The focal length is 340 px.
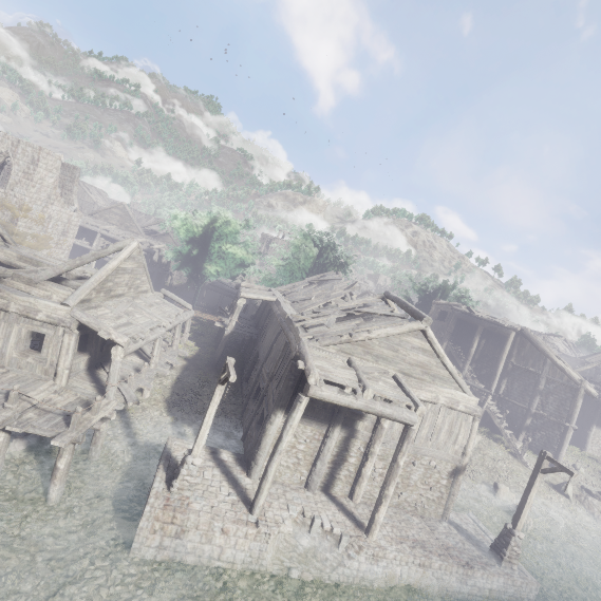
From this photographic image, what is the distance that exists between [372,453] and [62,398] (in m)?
12.7

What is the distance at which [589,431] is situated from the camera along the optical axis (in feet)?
103

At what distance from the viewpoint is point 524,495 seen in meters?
15.0

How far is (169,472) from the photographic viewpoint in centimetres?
1234

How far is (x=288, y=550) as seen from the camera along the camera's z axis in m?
12.4

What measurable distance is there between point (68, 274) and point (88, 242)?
25.6m

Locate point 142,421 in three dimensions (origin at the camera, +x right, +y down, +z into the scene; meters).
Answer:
(-7.70, 5.89, 16.43)

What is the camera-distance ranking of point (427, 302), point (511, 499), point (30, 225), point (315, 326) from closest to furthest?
point (315, 326) → point (511, 499) → point (30, 225) → point (427, 302)

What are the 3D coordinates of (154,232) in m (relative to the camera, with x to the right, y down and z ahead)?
(-23.82, -11.03, 54.36)

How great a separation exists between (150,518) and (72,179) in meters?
33.0

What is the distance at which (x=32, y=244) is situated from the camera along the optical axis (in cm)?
2799

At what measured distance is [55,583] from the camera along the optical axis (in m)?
9.10

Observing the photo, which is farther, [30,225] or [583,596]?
[30,225]

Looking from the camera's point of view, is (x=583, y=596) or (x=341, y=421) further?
(x=583, y=596)

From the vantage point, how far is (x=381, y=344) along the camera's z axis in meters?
14.7

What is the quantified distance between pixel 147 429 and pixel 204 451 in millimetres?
3756

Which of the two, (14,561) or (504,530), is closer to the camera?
(14,561)

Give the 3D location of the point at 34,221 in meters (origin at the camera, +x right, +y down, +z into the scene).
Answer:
(-22.06, -6.56, 27.36)

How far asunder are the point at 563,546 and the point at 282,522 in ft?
55.5

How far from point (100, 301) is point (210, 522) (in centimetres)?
1068

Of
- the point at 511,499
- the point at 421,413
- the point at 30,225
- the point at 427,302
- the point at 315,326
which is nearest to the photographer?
the point at 421,413

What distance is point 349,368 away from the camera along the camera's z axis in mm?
13583

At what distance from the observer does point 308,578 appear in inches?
469
